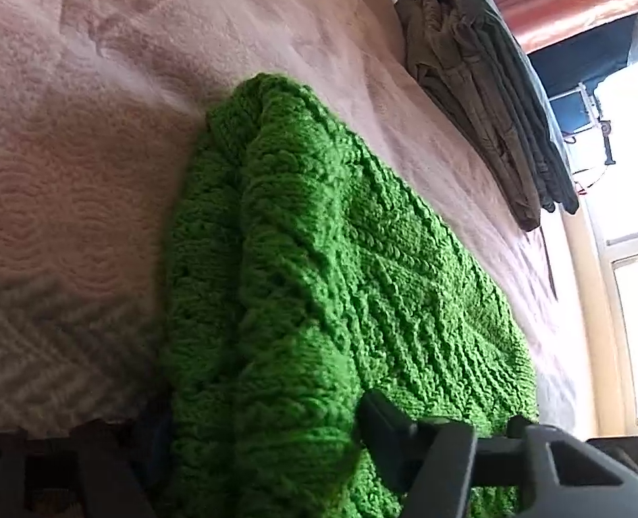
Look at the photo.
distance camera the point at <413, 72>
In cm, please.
Somewhere near 46.0 cm.
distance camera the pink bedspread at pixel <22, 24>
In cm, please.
Somewhere near 12.2 cm.
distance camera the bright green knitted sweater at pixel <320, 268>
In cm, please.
Somewhere near 13.5 cm.
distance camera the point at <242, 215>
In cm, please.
Somewhere near 14.0 cm.
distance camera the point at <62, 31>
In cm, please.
Somewhere near 13.7 cm.
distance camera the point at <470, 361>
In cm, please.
Somewhere near 23.2 cm.
